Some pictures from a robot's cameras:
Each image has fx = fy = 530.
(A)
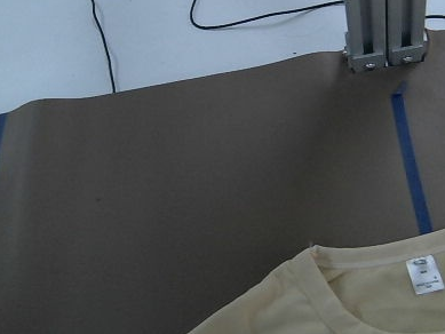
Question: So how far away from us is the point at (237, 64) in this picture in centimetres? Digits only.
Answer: 65.3

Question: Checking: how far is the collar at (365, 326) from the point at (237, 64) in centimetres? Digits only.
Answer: 37.3

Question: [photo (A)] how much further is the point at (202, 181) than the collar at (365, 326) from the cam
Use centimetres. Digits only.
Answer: 9.0

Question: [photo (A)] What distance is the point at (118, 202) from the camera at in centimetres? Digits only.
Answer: 48.5

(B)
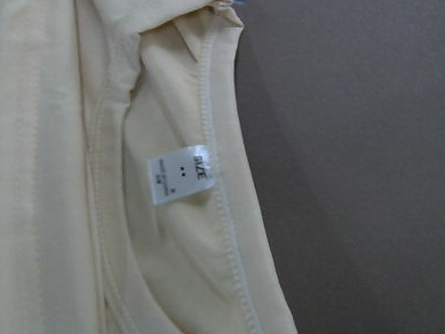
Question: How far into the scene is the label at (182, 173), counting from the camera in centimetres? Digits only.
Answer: 22.8

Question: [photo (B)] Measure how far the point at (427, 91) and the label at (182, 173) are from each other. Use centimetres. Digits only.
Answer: 10.9

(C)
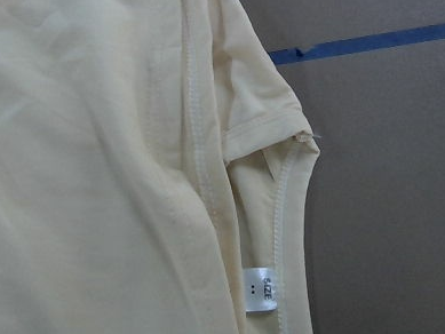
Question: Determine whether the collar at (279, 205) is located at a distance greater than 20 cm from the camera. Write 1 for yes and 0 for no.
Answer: 1

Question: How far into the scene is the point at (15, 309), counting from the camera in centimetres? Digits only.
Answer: 29.0

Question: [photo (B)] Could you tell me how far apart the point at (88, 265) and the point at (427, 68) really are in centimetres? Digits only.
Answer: 16.4

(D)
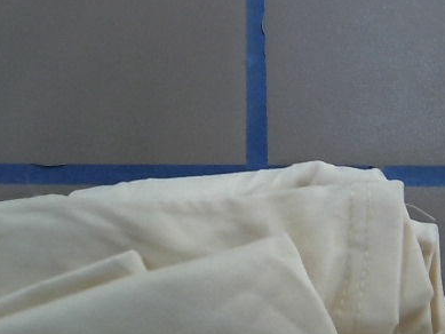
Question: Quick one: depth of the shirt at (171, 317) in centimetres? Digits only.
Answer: 18.5

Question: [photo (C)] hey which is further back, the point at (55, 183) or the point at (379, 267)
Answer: point at (55, 183)

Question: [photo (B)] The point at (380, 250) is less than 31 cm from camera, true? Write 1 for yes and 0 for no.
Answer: 1

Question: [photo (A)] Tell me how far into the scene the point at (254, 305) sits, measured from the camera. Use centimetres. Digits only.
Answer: 40.9

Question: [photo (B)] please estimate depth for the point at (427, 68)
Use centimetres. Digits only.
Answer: 22.1

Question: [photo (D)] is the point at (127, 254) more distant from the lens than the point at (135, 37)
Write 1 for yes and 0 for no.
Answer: 0

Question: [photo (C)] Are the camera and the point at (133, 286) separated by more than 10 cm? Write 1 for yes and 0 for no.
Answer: 1

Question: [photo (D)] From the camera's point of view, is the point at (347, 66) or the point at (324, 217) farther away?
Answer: point at (347, 66)

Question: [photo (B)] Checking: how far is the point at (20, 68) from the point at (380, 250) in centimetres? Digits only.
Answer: 18.1

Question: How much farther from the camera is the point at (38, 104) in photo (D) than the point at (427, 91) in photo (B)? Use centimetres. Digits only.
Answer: 4.4

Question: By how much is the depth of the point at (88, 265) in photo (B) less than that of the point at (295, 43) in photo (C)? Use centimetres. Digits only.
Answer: 9.3

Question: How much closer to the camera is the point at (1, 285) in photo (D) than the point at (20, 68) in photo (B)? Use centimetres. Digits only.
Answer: 4.3

